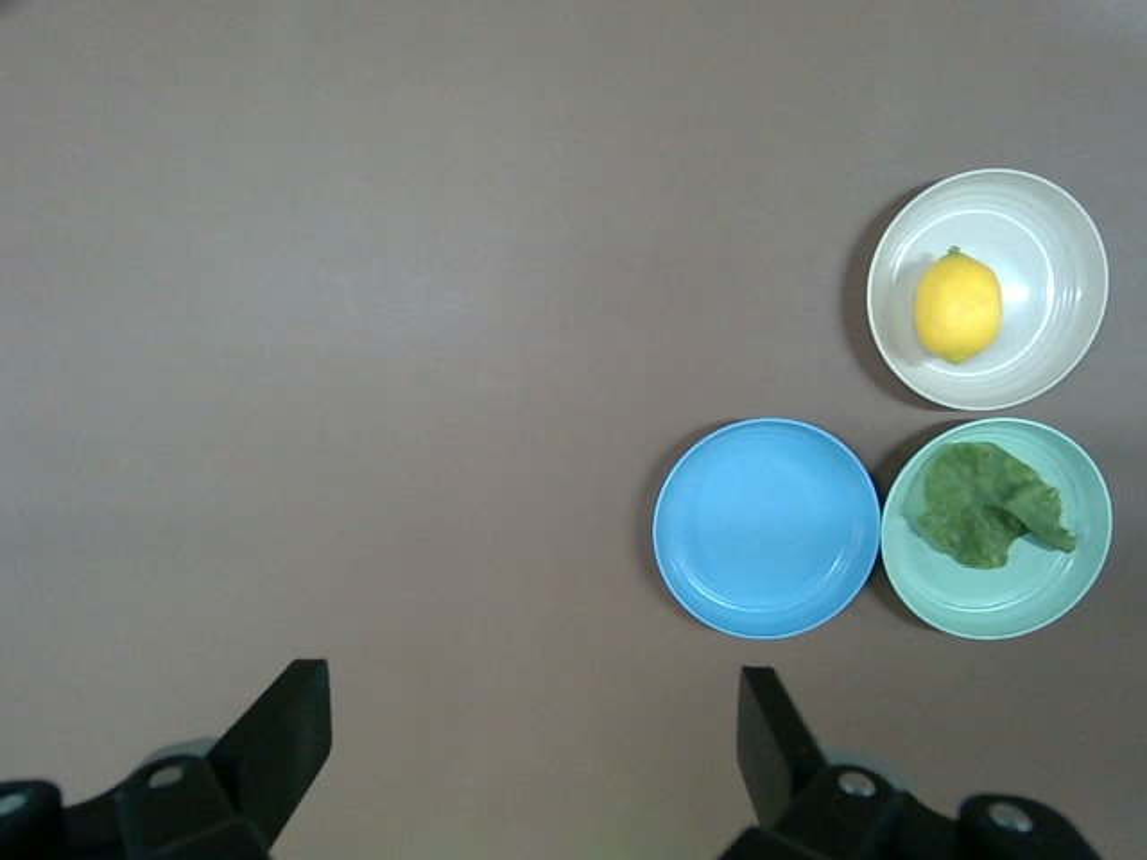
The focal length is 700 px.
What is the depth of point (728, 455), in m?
0.61
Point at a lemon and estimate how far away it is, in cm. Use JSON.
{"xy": [957, 309], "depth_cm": 53.8}
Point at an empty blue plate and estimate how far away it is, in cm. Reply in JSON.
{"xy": [766, 527], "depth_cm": 62.0}
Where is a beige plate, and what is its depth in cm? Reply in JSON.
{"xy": [1060, 233], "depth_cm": 57.1}
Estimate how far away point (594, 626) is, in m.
0.64
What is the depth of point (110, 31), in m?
0.59
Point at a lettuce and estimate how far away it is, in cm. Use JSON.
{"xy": [988, 506], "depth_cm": 61.0}
